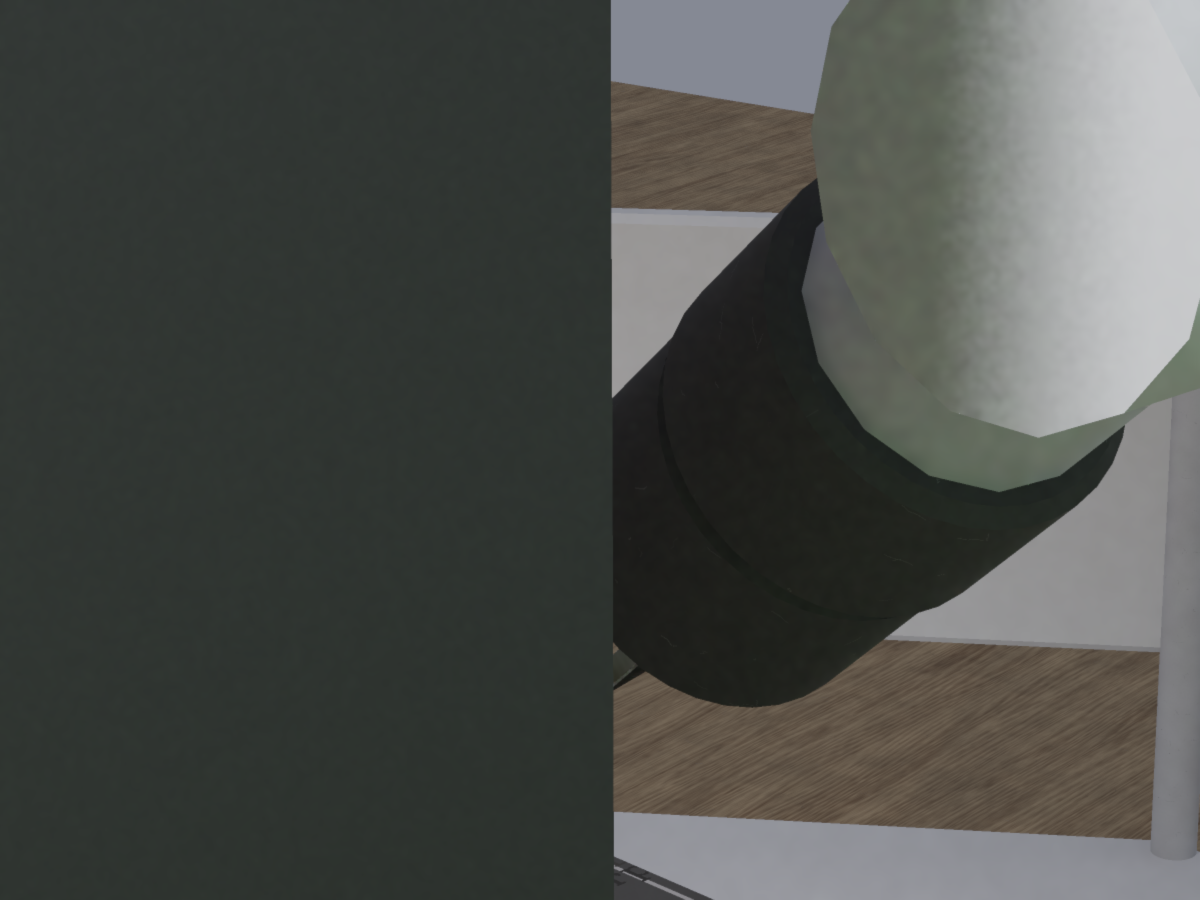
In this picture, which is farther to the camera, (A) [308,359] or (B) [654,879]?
(B) [654,879]

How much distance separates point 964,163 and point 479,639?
16.0cm

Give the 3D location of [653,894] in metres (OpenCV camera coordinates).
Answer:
(0.014, 0.118, 0.937)

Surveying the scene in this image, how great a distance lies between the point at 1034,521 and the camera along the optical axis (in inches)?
23.70

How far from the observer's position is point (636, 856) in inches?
84.83

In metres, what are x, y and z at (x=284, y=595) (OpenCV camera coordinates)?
(-0.035, 0.016, 0.388)

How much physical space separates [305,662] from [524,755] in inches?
1.26

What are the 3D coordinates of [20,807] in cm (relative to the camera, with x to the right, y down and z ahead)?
(-6.2, 3.8, 37.9)

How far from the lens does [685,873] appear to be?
6.992ft

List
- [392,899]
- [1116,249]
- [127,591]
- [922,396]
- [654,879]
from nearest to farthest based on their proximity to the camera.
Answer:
1. [127,591]
2. [392,899]
3. [1116,249]
4. [922,396]
5. [654,879]

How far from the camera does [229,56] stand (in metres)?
0.367

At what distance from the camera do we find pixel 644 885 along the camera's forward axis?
0.942m

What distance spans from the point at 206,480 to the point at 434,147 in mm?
44

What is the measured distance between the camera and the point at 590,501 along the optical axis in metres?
0.404

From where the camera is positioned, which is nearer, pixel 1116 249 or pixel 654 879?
pixel 1116 249

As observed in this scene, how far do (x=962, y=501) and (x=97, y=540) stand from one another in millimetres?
247

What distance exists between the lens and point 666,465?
632mm

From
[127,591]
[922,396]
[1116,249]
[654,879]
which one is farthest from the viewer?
[654,879]

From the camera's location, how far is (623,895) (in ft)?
3.072

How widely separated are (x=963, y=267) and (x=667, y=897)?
0.427 meters

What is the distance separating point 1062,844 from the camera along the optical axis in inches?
85.37

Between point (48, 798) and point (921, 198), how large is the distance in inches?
8.12
